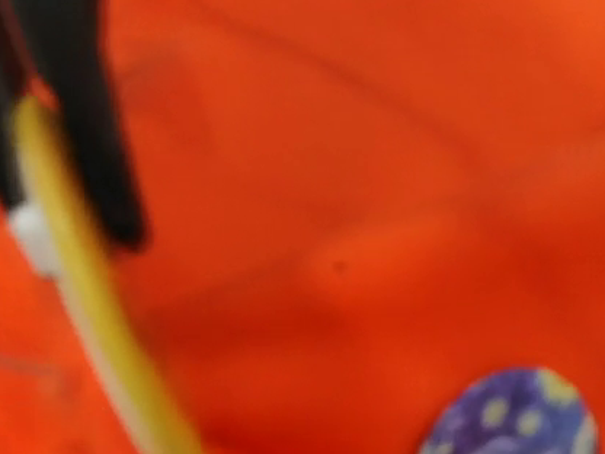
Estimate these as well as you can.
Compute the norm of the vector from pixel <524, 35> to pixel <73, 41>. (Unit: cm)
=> A string stretched from pixel <524, 35> to pixel <73, 41> would measure 18 centimeters.
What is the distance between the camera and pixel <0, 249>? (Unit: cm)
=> The camera sees pixel <0, 249> at a depth of 19 centimeters.
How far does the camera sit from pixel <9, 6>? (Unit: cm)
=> Pixel <9, 6> is at a depth of 7 centimeters.
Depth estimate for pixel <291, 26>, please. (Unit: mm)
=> The estimated depth of pixel <291, 26> from the camera is 236 millimeters.
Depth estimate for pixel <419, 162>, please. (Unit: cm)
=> Seen from the camera, pixel <419, 162> lies at a depth of 19 centimeters.
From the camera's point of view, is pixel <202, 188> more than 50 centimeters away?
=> no
